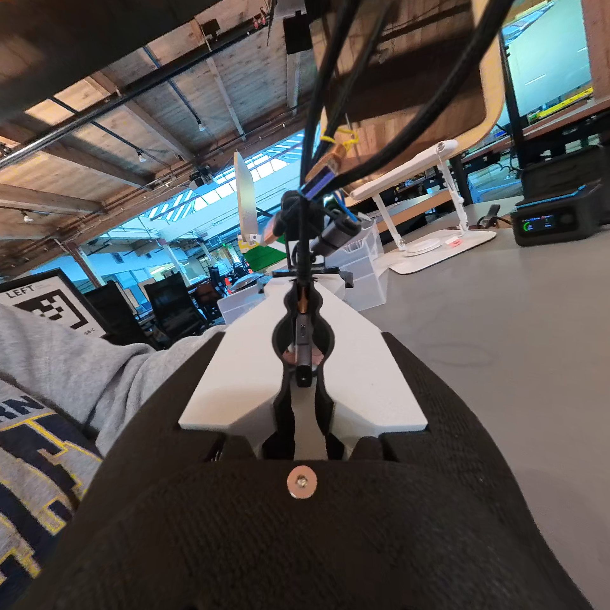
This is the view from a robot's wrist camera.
How far does the camera sit from the spot at (579, 60)? Report lengths in m. Roughly is fine.

2.8 metres

what depth is the spot at (479, 182) at
Report lengths in m. Roughly is fine.

3.7 metres

I want to know how far the spot at (2, 136) is from the camera. Report lengths in m. Roughly is fine.

2.9 metres

What's the length of the vector from the hub at pixel (303, 349) to the spot at (45, 39)? Report lengths in m. Roughly is fine.

2.8 metres

